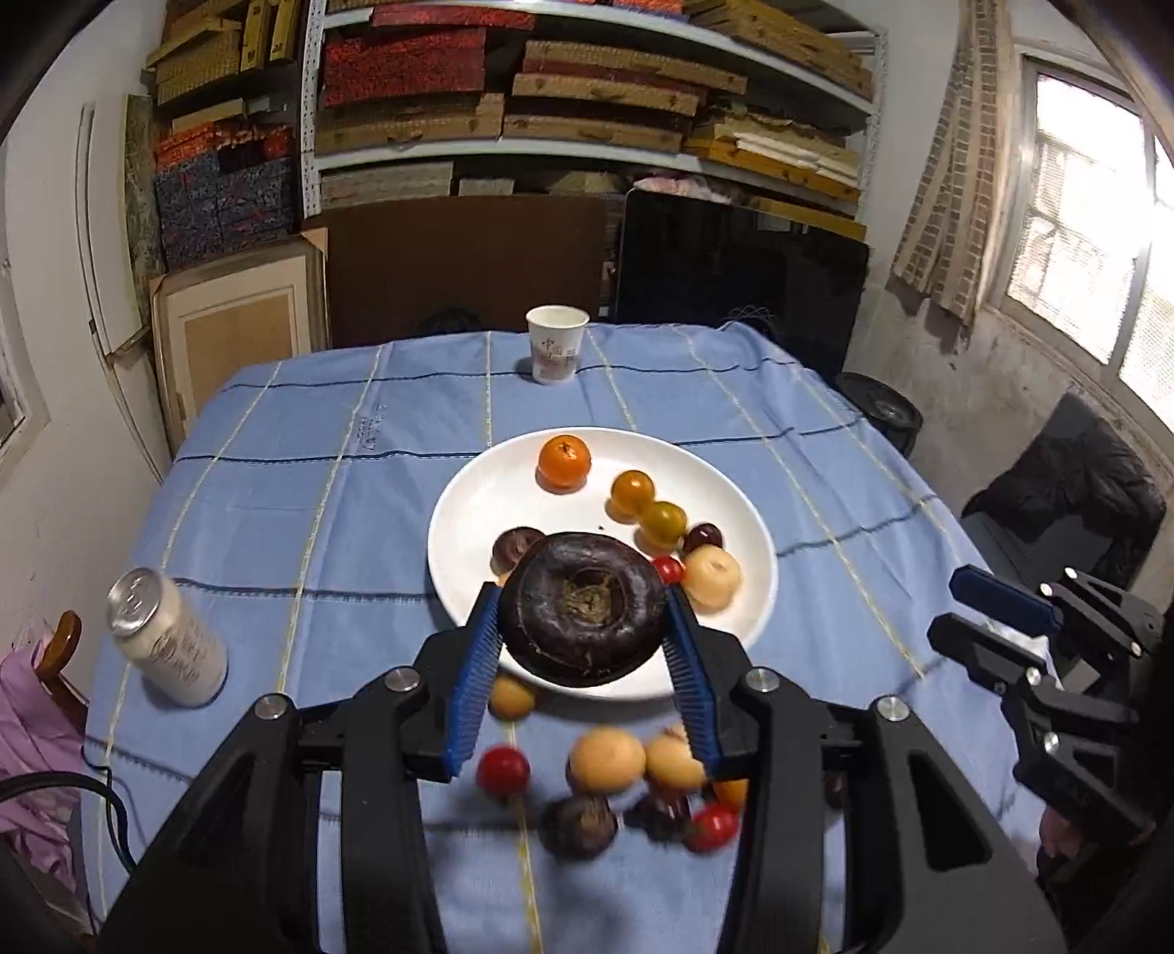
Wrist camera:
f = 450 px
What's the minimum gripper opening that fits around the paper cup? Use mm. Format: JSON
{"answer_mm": 58}
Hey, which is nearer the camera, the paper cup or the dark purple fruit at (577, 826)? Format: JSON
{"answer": "dark purple fruit"}
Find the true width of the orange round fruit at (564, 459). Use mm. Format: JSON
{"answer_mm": 44}
